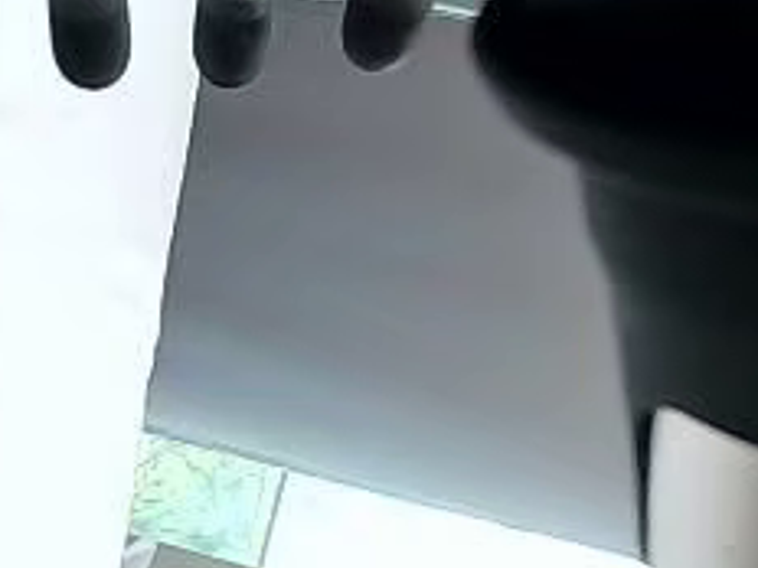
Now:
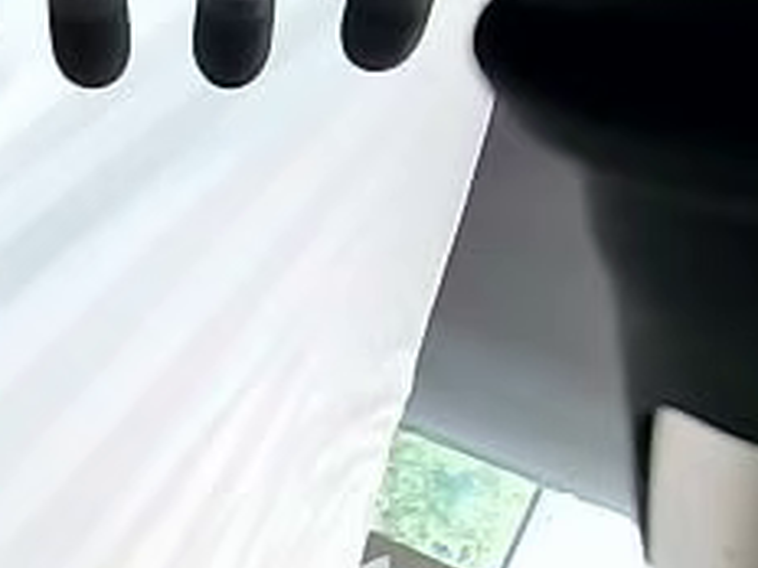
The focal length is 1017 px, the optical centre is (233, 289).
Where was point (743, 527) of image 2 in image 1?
on the gripper
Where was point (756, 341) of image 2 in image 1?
on the gripper
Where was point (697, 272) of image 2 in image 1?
on the gripper
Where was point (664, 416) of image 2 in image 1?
on the gripper
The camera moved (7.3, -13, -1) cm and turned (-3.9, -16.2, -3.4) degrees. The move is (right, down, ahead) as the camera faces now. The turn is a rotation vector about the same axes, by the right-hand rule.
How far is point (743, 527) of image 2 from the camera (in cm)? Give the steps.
Same point in image 1: it moves with the camera, so can't triangulate
Depth ≈ 6.9 cm
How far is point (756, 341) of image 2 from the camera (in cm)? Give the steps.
Same point in image 1: it moves with the camera, so can't triangulate
Depth ≈ 6.1 cm
